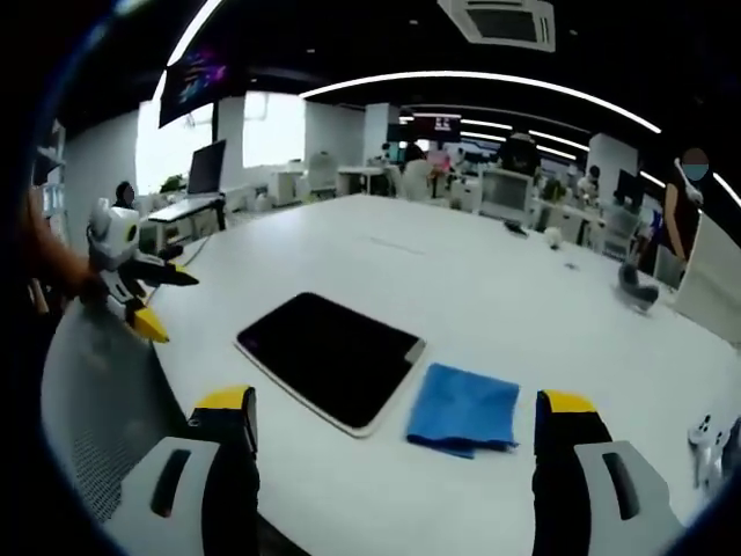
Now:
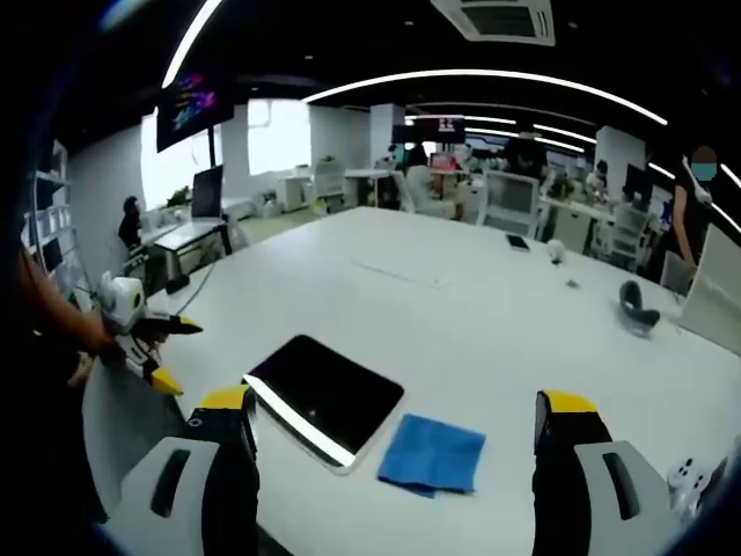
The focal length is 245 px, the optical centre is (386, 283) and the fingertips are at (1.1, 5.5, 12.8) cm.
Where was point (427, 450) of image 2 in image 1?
[460, 401]
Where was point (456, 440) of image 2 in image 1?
[488, 391]
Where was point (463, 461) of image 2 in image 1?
[499, 413]
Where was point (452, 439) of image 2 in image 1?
[483, 390]
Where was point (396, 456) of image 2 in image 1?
[426, 410]
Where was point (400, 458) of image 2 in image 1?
[430, 412]
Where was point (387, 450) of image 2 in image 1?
[415, 403]
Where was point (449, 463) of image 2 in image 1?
[484, 416]
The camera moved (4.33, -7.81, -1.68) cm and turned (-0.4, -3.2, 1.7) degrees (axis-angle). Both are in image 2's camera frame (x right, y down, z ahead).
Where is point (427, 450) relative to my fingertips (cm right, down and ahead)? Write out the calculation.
In image 1: (460, 401)
Lens distortion: significant, but it mostly cancels in the depth
With the camera's turn undone = (460, 401) rotated by (0.4, 3.2, -1.7) degrees = (478, 399)
Parallax in x = 478 - 427 = 51 px
Pixels from centre = 478 - 386 = 92 px
Depth = (focal length * move right - pixels from centre * move ahead) / parallax = (245 * 4.33 - 92 * (-1.68)) / 51 = (1060.85 - (-154.56)) / 51 = 1215.41 / 51 = 23.8 cm
Right of the camera ≈ 4.9 cm
Down from the camera ≈ 19.7 cm
Offset = (right, down, depth) - fingertips = (4.9, 19.7, 23.8) - (1.1, 5.5, 12.8) = (3.8, 14.2, 11.0) cm
Between the fingers? no
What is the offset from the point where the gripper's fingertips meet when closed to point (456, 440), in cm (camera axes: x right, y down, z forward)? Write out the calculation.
In image 1: (488, 391)
Lens distortion: too large to triangulate
Depth ≈ 24.2 cm
Right of the camera ≈ 8.5 cm
Down from the camera ≈ 18.9 cm
Offset = (right, down, depth) - fingertips = (8.5, 18.9, 24.2) - (1.1, 5.5, 12.8) = (7.4, 13.4, 11.4) cm
Between the fingers? no
